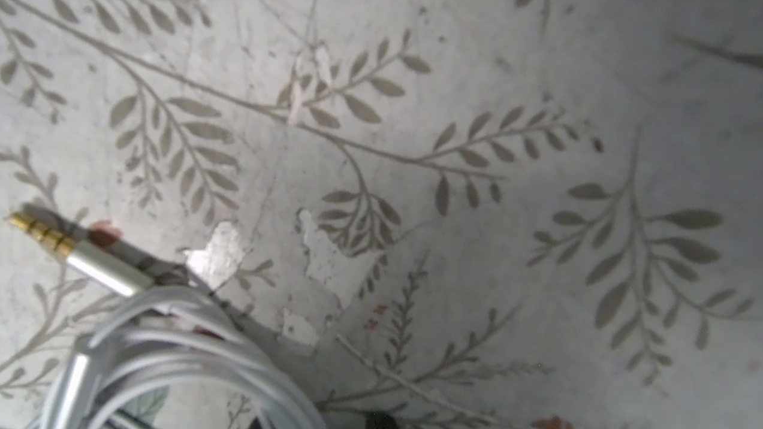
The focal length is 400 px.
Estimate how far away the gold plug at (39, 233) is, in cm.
7.9
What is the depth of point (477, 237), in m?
0.085
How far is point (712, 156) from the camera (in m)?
0.080
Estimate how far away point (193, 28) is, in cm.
7.5
